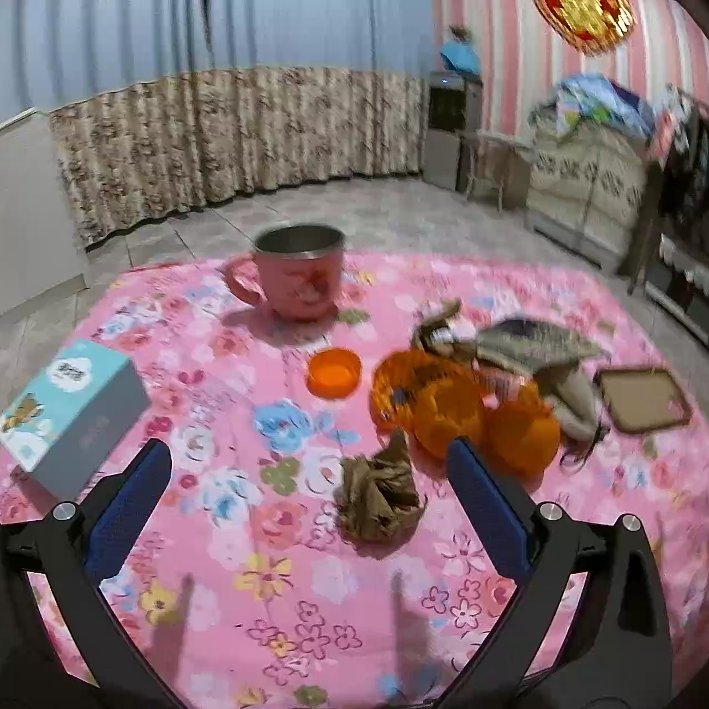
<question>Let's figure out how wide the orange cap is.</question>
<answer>roughly 1.6 inches</answer>
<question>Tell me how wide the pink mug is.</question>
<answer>roughly 4.0 inches</answer>
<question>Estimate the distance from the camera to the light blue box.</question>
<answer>roughly 6.7 inches</answer>
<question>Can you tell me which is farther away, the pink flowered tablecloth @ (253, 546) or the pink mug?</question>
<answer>the pink mug</answer>
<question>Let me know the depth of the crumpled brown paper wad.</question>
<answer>roughly 5.6 inches</answer>
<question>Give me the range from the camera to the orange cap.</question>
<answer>roughly 9.7 inches</answer>
